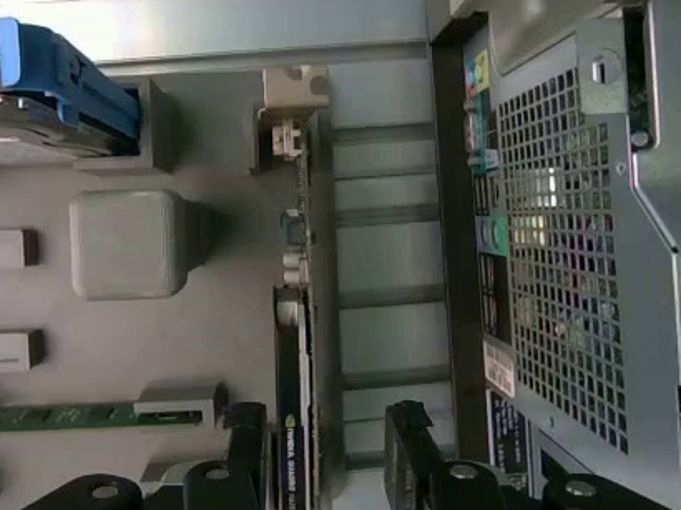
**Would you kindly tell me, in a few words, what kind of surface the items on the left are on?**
A plain gray surface

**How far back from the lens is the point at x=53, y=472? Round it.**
12 inches

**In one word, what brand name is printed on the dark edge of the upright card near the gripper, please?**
NVIDIA

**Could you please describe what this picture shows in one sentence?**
A robot's black gripper fingers reach toward an upright graphics card among gray fixtures, with a metal computer case with a perforated panel on the right and a blue object at the upper left.

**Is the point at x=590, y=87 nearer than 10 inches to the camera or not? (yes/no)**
yes

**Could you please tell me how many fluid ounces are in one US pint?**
There are 16 US fluid ounces in one US pint.

